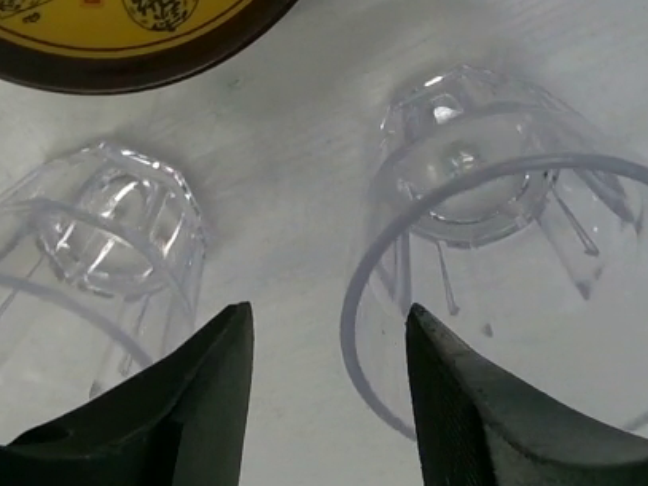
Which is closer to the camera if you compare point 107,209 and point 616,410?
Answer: point 107,209
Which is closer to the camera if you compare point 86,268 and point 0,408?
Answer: point 86,268
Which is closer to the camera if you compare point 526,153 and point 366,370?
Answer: point 526,153
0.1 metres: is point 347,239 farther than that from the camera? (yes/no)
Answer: yes
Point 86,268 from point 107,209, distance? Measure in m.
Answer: about 0.028 metres
